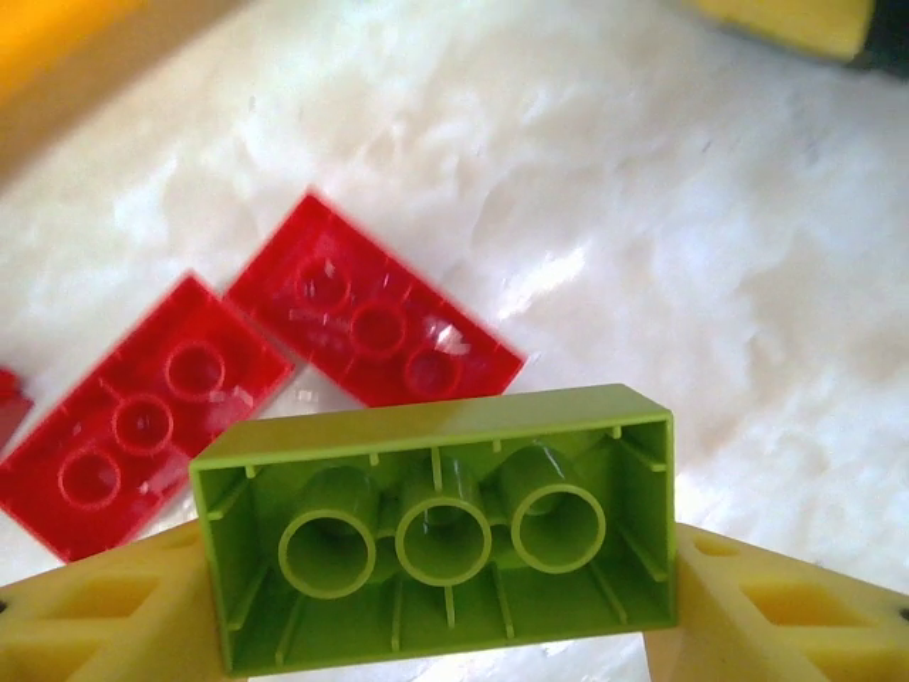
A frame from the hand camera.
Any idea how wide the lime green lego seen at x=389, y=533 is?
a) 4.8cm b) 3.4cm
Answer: b
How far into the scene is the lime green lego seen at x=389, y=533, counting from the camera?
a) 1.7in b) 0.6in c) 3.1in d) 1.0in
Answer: c
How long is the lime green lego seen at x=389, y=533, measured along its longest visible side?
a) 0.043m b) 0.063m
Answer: b
